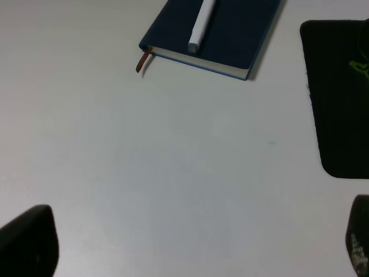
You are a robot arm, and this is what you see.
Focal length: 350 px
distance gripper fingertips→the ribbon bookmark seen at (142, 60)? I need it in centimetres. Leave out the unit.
37.0

